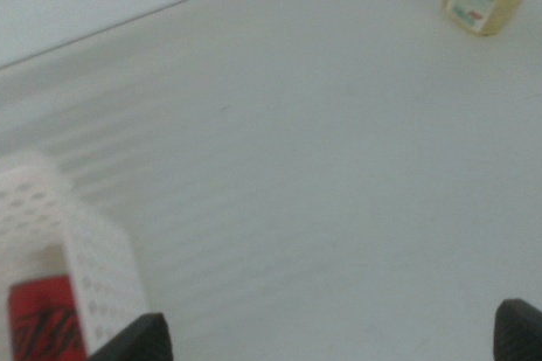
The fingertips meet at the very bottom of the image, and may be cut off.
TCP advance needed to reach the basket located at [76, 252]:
18.6 centimeters.
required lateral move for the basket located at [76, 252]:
Left.
